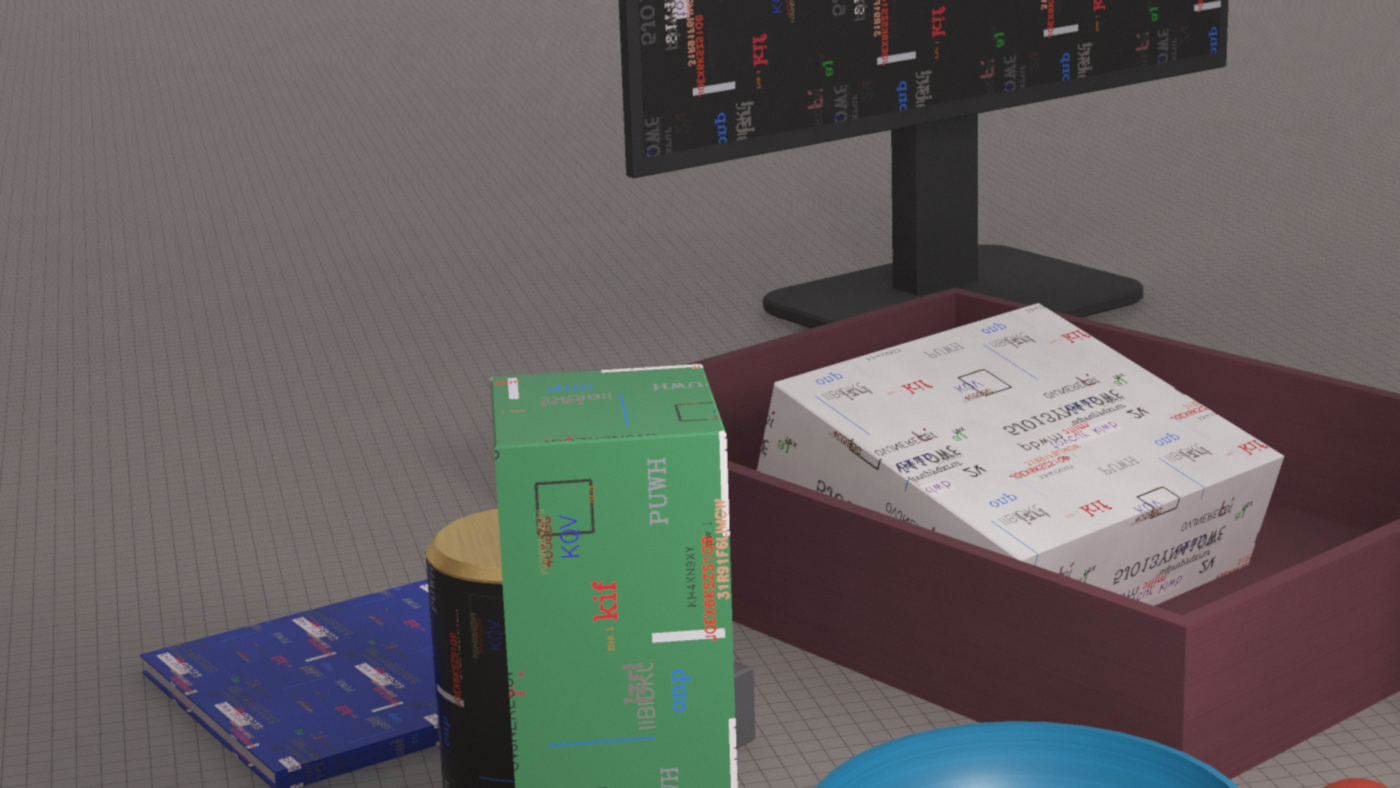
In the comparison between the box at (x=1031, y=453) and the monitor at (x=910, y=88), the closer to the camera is the box.
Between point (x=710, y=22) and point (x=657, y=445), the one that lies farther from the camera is point (x=710, y=22).
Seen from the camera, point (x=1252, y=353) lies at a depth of 4.9 ft.
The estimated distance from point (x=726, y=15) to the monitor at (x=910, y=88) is 0.5 ft.
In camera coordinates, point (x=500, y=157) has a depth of 7.0 ft.
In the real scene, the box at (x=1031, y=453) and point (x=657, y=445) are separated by 1.3 ft, point to point.
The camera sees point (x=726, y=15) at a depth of 4.8 ft.
